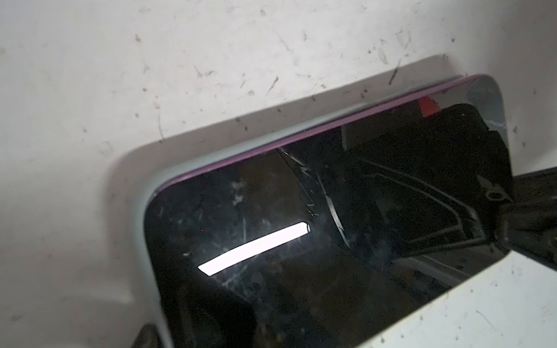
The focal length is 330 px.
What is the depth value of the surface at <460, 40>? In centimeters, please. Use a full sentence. The distance between the lens and the surface at <460, 40> is 15.8 cm.
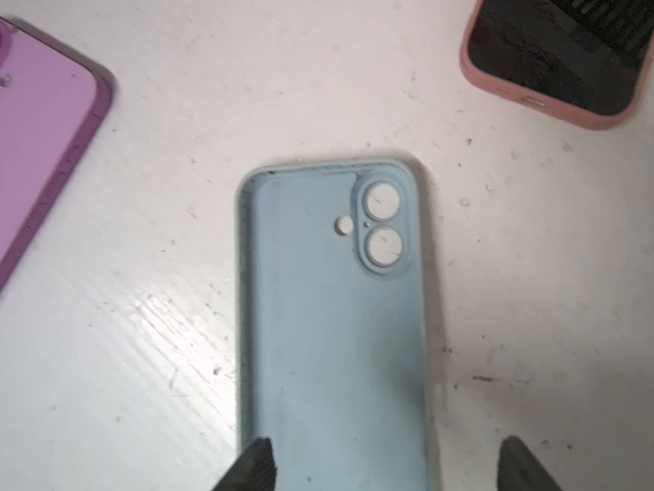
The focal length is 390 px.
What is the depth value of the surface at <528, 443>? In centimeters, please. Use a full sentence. The distance between the lens and the surface at <528, 443> is 14.1 cm.
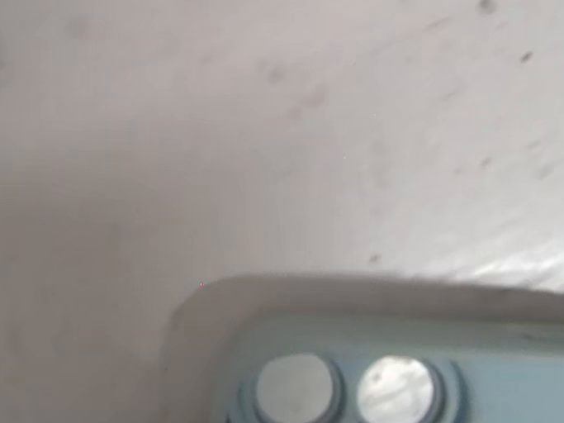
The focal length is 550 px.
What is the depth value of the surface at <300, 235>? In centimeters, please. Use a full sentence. The distance between the lens and the surface at <300, 235> is 9.8 cm.
